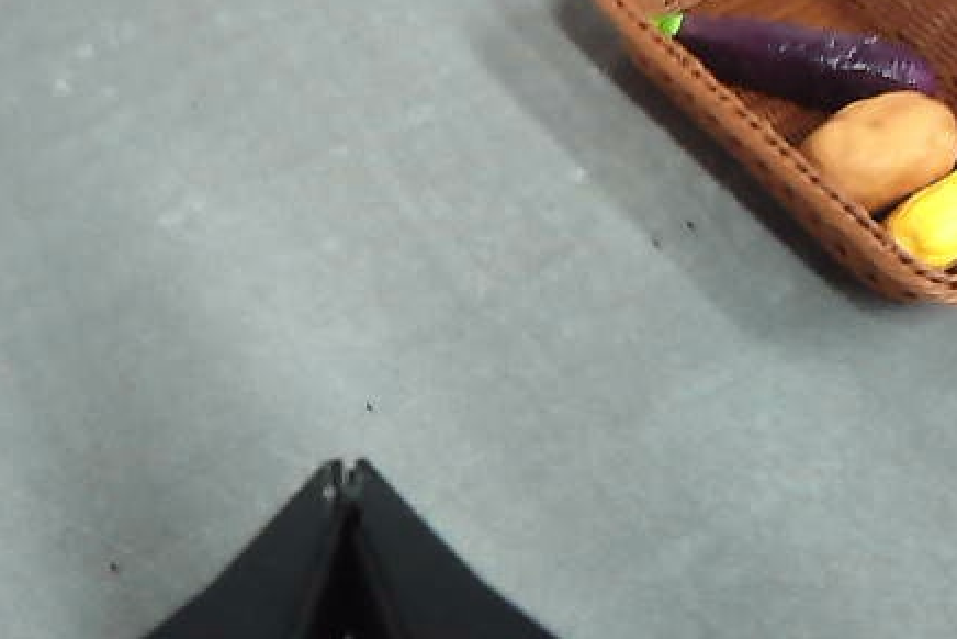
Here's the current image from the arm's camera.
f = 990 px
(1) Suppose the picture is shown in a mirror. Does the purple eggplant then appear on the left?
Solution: yes
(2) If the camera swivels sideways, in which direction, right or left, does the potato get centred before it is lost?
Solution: right
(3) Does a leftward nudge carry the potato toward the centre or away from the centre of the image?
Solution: toward the centre
